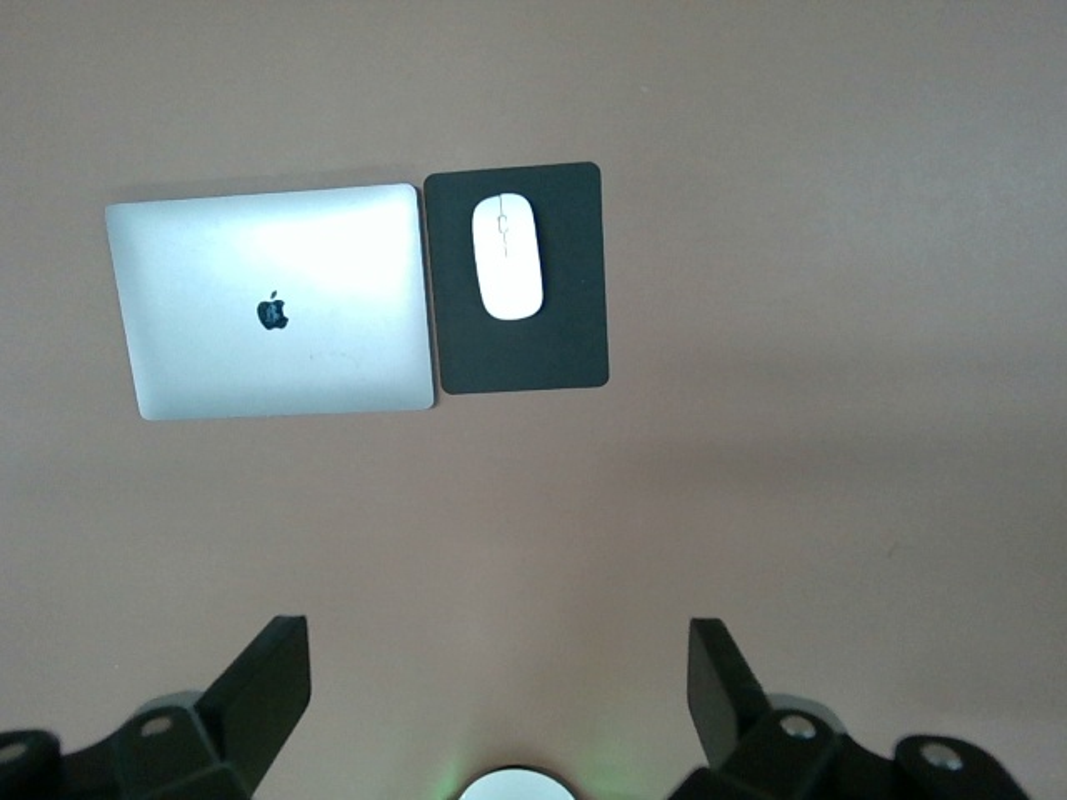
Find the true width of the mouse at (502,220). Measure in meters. 0.060 meters, roughly.
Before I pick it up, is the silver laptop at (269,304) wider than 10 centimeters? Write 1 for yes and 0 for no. 1
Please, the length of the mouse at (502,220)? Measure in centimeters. I'd guess 11.2 centimeters.
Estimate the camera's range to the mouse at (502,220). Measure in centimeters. Around 59.2 centimeters.
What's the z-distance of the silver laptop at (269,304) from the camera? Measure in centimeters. The depth is 61.9 centimeters.
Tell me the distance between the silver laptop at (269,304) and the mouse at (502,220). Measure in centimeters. Roughly 23.9 centimeters in a straight line.
